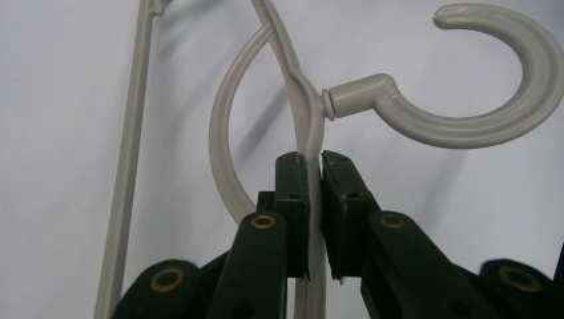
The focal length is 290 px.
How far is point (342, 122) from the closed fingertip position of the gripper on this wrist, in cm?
9.2

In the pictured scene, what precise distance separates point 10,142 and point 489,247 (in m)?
0.306

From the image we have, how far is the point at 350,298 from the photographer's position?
0.521 feet

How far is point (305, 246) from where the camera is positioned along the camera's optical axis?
81mm

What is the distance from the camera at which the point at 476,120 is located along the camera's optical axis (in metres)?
0.087

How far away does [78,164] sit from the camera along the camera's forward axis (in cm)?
18.2

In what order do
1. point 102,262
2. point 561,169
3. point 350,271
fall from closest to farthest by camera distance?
point 350,271, point 102,262, point 561,169

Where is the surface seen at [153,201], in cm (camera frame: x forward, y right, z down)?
(17.5, -7.8, 2.5)

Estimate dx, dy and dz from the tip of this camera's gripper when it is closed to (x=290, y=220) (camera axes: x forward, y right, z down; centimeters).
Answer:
(-3.6, -0.7, 0.9)

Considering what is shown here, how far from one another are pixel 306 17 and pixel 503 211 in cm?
19.0

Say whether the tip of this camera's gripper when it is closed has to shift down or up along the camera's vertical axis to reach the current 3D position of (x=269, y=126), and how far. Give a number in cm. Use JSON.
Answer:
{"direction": "up", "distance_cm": 2.9}

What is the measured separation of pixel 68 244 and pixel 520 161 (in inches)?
11.18

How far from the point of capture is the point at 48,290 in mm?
158

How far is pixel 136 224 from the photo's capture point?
170 mm

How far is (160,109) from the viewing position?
19.5cm

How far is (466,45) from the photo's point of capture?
0.709 feet

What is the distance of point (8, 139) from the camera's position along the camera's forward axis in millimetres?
187

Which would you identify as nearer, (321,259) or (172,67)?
(321,259)

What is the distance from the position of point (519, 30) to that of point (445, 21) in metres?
0.022

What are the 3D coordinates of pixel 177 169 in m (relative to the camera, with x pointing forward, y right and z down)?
(0.182, -0.066, 0.006)

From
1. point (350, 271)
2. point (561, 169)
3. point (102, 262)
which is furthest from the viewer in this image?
point (561, 169)

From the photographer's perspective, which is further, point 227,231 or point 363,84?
point 227,231

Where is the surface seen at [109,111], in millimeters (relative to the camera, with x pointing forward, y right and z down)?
(194, -117, -32)

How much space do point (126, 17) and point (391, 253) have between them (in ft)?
0.822

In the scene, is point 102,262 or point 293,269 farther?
point 102,262

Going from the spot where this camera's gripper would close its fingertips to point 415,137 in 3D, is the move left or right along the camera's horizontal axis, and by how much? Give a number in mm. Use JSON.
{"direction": "right", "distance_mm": 32}

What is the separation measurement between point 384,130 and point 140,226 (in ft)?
0.539
